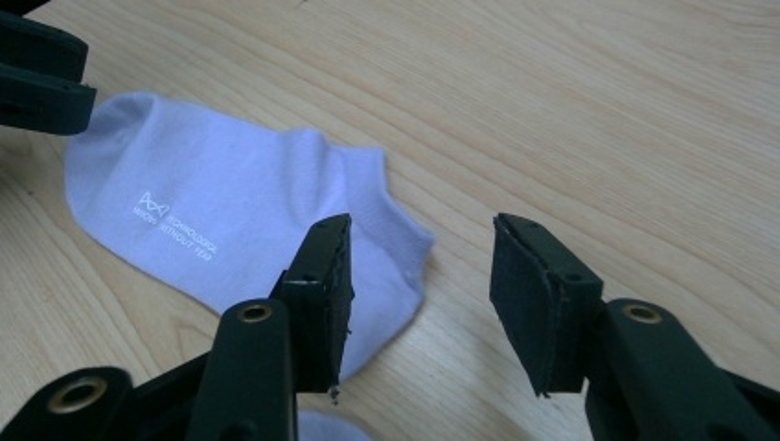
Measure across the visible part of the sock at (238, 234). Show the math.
Physical size ≈ 7.9 cm
Edges: (203, 302), (293, 131)
Apparent size = sqrt((293 - 203)^2 + (302 - 131)^2) = 193 px
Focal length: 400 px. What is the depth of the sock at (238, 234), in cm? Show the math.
Depth = focal length * physical size / apparent size = 400 * 7.9 / 193 = 16.4 cm
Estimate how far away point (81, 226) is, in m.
0.170
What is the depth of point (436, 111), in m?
0.185
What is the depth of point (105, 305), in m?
0.154
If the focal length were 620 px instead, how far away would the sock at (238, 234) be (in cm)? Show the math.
Depth = focal length * physical size / apparent size = 620 * 7.9 / 193 = 25.4 cm
